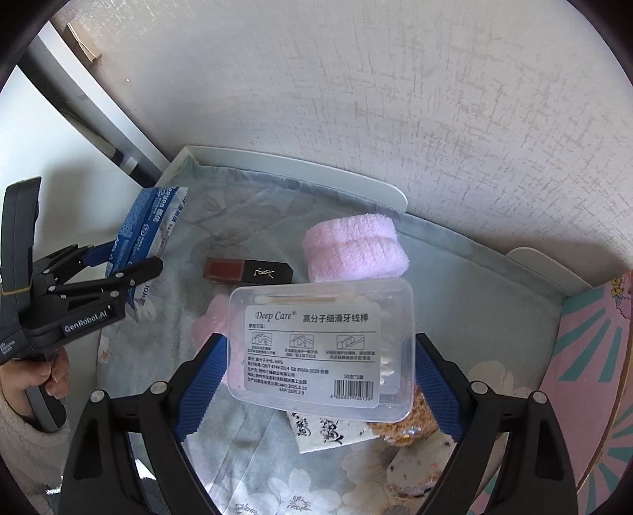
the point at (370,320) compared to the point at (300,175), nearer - the point at (370,320)
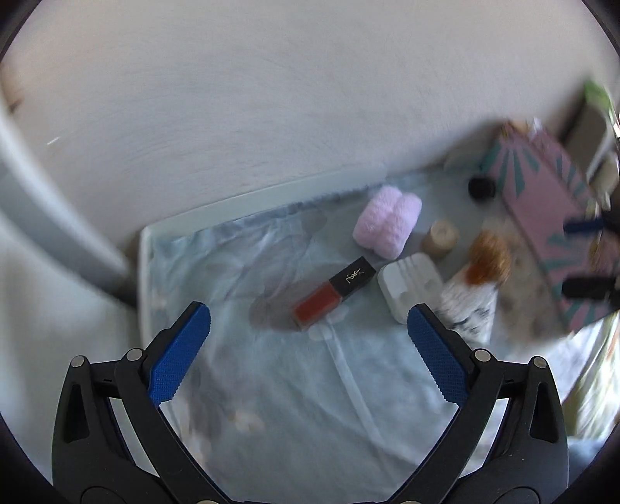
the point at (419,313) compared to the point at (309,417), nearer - the point at (419,313)
